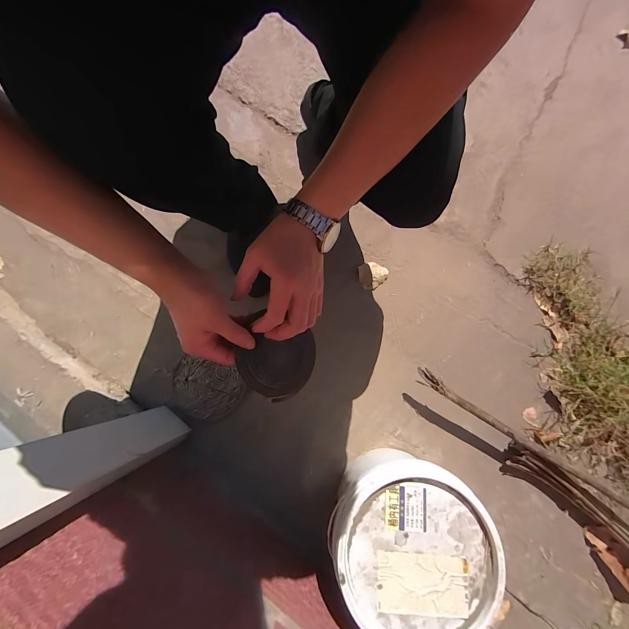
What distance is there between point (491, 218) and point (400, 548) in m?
0.739

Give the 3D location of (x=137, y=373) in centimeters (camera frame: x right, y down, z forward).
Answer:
(-39.0, 13.0, 63.5)

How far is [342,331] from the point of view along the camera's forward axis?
659 millimetres

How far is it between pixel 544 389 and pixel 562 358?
3.36 inches

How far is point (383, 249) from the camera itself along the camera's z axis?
0.705 meters

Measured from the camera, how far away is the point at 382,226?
715mm

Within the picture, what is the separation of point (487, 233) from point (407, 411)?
0.478 meters

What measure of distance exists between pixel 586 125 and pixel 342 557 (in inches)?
45.64

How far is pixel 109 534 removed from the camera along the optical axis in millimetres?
334

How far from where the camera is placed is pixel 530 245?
71.8cm

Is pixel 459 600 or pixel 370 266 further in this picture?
pixel 370 266

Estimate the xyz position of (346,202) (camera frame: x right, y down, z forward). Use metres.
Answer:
(0.037, -0.127, 0.328)

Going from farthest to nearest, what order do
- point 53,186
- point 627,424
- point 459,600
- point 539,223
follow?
point 539,223 > point 627,424 > point 459,600 > point 53,186

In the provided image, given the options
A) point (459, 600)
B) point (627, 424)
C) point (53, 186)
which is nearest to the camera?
point (53, 186)

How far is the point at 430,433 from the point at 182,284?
0.570 m

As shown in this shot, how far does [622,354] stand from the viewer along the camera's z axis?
2.166 ft

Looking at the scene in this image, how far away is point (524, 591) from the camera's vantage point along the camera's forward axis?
548 mm

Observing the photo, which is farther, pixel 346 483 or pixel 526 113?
pixel 526 113

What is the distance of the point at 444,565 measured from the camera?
0.413 meters

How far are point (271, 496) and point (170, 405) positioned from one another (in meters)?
0.281

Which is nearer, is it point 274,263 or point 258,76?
point 274,263

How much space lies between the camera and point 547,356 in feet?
2.121

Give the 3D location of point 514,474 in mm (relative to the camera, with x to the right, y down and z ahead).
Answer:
(413, 329, 594)
